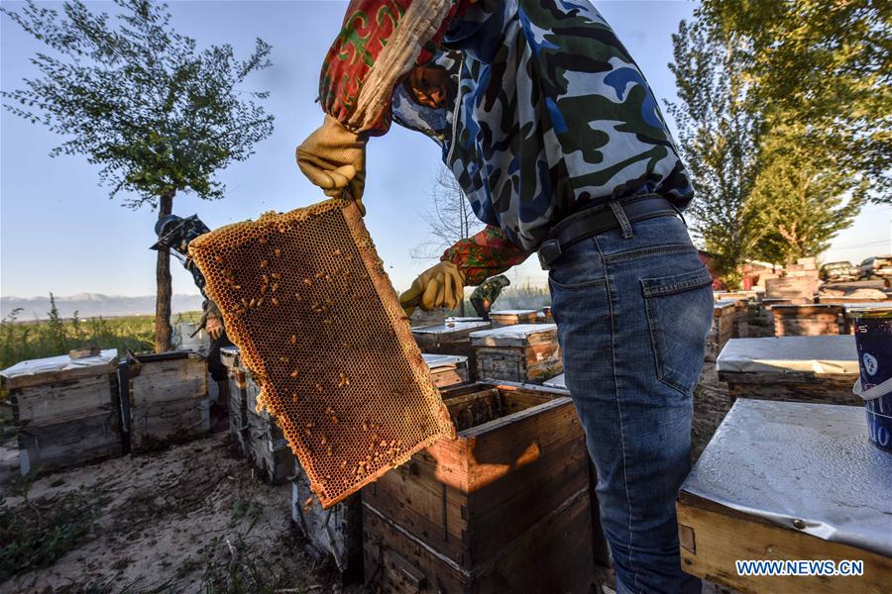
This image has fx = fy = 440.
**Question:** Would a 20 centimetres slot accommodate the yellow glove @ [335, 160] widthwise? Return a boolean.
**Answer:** true

